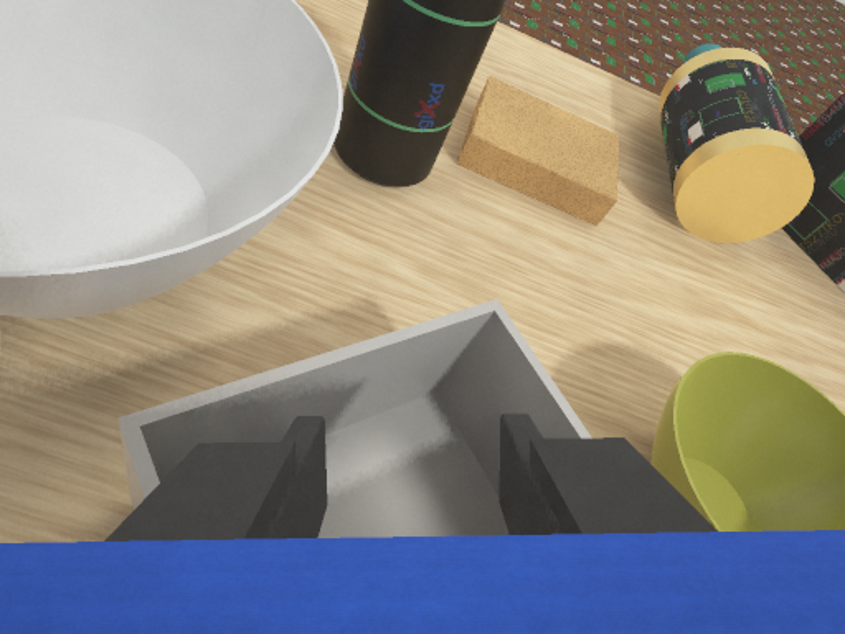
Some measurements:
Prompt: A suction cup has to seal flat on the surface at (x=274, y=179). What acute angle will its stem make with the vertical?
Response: 61 degrees.

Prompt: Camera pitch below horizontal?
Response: 50 degrees.

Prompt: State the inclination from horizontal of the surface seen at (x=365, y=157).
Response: 90 degrees.

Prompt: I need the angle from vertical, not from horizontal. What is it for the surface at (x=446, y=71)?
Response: 0 degrees.

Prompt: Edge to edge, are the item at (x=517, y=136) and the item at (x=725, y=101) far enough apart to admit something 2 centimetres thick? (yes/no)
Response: Yes.

